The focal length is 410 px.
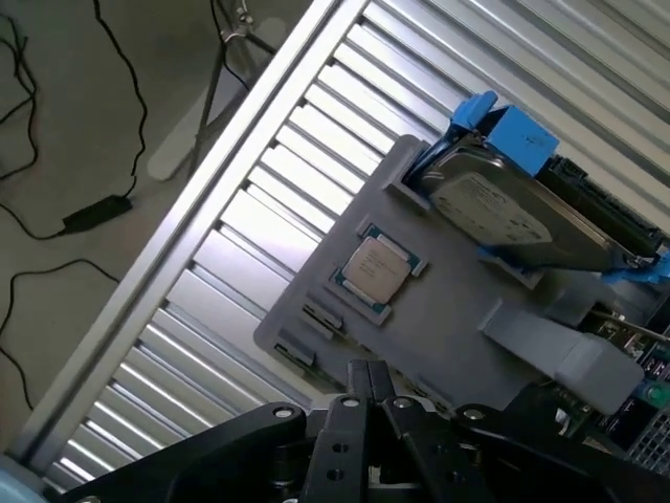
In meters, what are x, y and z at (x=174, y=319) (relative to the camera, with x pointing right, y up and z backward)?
(-0.133, -0.052, -0.342)

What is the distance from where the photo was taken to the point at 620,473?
0.08 metres

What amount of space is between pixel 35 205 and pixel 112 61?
49.0 cm

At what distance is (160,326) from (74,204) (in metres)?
1.10

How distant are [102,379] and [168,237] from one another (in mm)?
134

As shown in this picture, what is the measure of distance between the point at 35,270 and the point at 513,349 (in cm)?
140.7

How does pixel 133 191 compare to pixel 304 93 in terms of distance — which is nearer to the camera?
pixel 304 93

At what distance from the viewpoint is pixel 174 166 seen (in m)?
1.19

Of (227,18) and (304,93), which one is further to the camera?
(227,18)

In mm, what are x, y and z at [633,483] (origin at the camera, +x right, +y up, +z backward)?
(55, -42, -75)

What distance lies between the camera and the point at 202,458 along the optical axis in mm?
83

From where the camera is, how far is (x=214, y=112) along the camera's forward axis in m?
1.13

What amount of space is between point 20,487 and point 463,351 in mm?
353

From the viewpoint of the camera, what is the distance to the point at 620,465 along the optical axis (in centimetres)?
8.1

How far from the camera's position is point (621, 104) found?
330 mm

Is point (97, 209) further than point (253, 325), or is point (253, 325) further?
point (97, 209)

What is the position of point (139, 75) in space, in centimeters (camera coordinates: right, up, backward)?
(-56.9, 52.8, -119.6)

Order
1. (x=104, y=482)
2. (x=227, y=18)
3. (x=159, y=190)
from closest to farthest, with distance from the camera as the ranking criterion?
(x=104, y=482), (x=227, y=18), (x=159, y=190)

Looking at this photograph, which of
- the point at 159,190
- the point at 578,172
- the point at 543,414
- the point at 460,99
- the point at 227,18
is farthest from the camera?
the point at 159,190

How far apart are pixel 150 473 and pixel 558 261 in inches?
9.12

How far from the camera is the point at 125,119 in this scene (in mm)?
1202

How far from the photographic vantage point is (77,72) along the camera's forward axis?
1.21 m

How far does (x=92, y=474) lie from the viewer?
1.144ft
